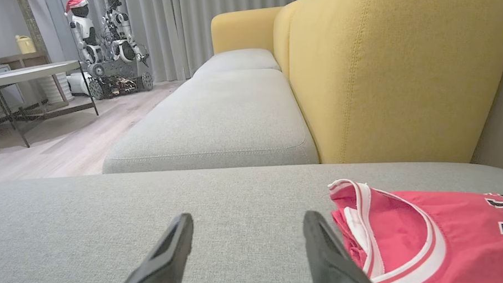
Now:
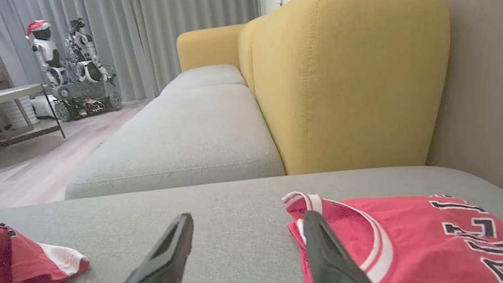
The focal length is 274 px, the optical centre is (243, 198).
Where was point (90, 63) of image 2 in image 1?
[125, 42]
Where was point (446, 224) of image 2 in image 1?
[502, 224]
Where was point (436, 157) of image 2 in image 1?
[483, 155]
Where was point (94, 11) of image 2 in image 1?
out of view
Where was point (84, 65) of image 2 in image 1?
[119, 44]
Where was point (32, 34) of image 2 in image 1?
[70, 11]
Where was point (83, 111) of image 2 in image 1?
[115, 90]
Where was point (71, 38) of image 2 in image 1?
[108, 16]
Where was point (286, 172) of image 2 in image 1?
[321, 161]
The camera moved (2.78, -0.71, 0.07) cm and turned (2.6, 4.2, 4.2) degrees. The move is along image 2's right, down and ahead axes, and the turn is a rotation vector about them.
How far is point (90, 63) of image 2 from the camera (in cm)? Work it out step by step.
In image 1: (125, 42)
Lens distortion: small
With the camera's turn undone = (125, 42) rotated by (-2.6, -4.2, -4.2) degrees = (93, 63)
Parallax in x = 93 - 90 = 3 px, too small to triangulate
Depth ~ 306.8 cm
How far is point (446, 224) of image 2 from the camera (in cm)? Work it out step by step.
In image 1: (502, 224)
Lens distortion: too large to triangulate
Depth ~ 26.8 cm
